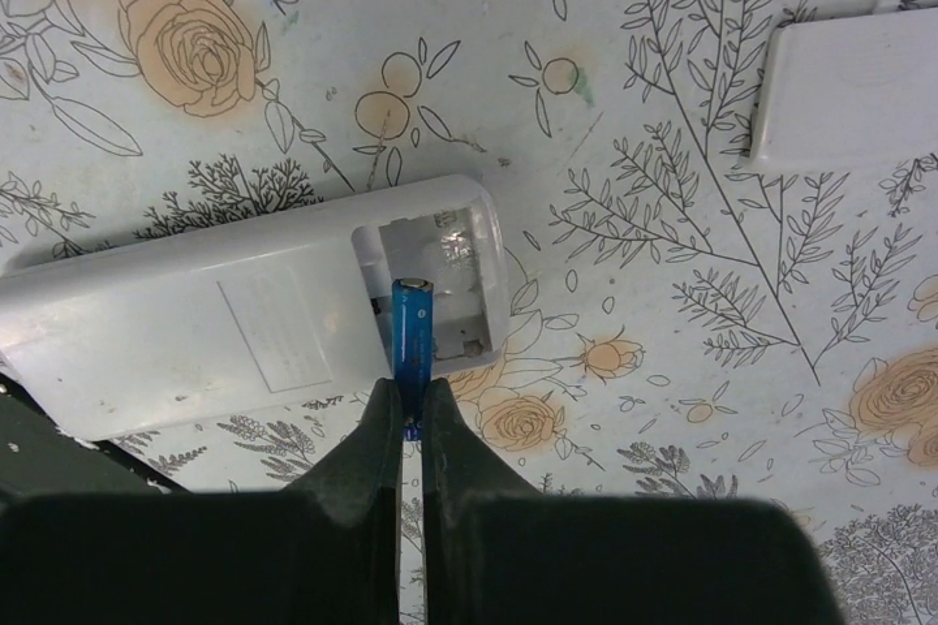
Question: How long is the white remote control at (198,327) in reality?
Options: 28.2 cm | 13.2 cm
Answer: 13.2 cm

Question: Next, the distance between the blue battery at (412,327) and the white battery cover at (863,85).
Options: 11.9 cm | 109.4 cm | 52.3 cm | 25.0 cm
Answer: 11.9 cm

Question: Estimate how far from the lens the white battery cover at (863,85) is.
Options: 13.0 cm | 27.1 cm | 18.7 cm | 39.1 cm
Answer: 13.0 cm

